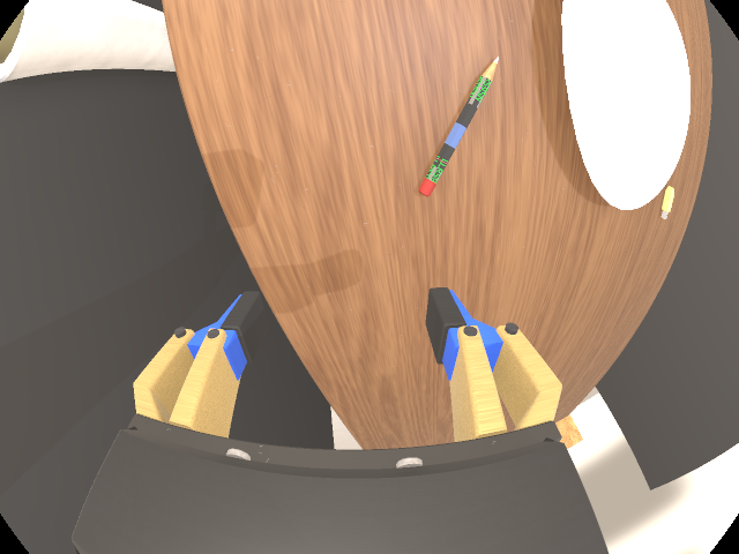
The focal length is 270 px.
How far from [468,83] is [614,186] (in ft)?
0.534

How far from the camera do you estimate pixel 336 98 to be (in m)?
0.125

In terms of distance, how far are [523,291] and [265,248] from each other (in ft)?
0.767

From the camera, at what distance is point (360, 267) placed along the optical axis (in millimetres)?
194

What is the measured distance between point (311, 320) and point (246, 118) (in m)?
0.157

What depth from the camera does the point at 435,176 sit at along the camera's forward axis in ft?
0.502

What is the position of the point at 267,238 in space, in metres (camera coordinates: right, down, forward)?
(-0.067, -0.025, 0.169)

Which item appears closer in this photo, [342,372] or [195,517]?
[195,517]

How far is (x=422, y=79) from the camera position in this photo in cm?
12.3

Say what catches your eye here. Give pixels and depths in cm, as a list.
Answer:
- pencil [457,130]: 13.7 cm
- plug [666,201]: 19.0 cm

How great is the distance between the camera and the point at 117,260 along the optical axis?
19.4cm

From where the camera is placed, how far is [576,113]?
0.120m

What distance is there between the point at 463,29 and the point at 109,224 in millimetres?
341

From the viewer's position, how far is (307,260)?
0.604 ft

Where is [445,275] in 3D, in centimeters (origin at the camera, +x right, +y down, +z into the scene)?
(6.0, -0.1, 21.1)

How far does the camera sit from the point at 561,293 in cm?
25.5

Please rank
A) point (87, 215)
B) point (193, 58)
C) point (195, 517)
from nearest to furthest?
point (195, 517) → point (193, 58) → point (87, 215)

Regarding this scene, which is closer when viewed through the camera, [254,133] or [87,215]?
[254,133]
